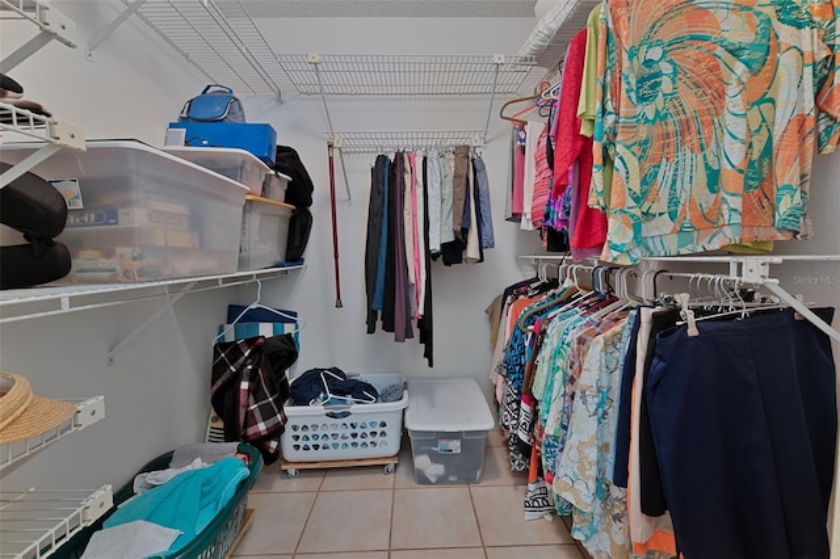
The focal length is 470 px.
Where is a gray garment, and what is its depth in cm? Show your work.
Location: (473, 217)
Opposite edges: (470, 158), (474, 263)
Size in the image = sqrt((474 - 470)^2 + (263 - 158)^2) = 105 px
Real size ≈ 46.4 cm
Distance from the camera = focal length * real size / size in the image = 470 * 46.4 / 105 = 207.7 cm
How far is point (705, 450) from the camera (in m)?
1.134
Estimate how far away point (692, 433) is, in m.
1.138
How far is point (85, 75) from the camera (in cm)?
151.5
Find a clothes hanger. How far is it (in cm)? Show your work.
Location: (264, 309)
Opposite edges: (213, 339), (302, 320)
Size in the image = sqrt((302 - 213)^2 + (339 - 320)^2) = 91 px
Real size ≈ 47.1 cm
Distance from the camera = focal length * real size / size in the image = 470 * 47.1 / 91 = 243.3 cm
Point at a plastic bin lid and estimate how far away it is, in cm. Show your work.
Location: (446, 406)
Opposite edges: (408, 402), (488, 410)
Size in the image = sqrt((488 - 408)^2 + (410 - 402)^2) = 80 px
Real size ≈ 36.8 cm
Distance from the camera = focal length * real size / size in the image = 470 * 36.8 / 80 = 216.2 cm
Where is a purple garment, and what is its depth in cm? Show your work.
Location: (400, 259)
Opposite edges: (399, 152), (402, 340)
Size in the image = sqrt((402 - 399)^2 + (340 - 152)^2) = 188 px
Real size ≈ 81.4 cm
Distance from the camera = focal length * real size / size in the image = 470 * 81.4 / 188 = 203.5 cm
